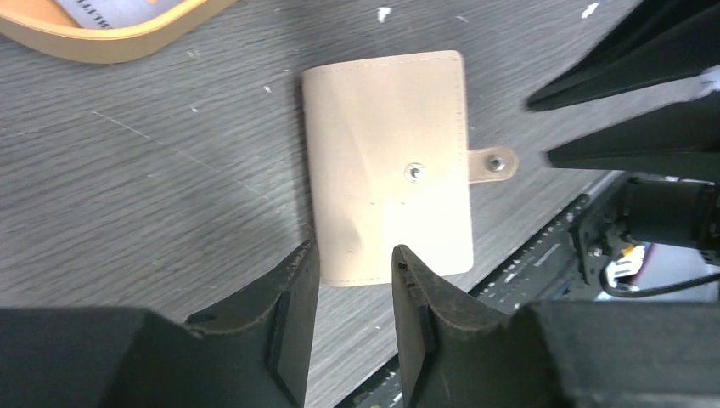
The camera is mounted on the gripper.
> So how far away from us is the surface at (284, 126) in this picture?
Looks like 17.7 cm.
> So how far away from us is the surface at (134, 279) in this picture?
Looks like 14.8 cm.
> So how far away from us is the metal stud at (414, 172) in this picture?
Looks like 17.0 cm.
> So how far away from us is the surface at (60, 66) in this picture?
Looks like 12.9 cm.
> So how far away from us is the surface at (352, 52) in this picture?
Looks like 19.4 cm.
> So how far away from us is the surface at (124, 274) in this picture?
Looks like 14.6 cm.
